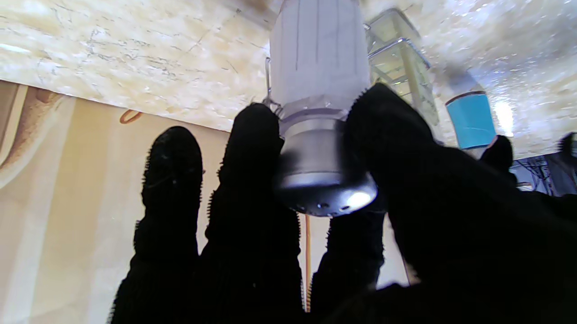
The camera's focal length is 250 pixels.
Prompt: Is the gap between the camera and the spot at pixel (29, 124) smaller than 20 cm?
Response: No.

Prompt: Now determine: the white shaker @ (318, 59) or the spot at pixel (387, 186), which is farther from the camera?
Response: The white shaker @ (318, 59).

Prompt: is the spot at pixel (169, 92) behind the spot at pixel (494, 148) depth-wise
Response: Yes.

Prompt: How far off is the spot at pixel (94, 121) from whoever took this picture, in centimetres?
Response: 27.8 cm.

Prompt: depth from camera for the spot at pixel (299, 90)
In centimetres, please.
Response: 10.7 cm.

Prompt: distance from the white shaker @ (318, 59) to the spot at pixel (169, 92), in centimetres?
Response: 22.0 cm.

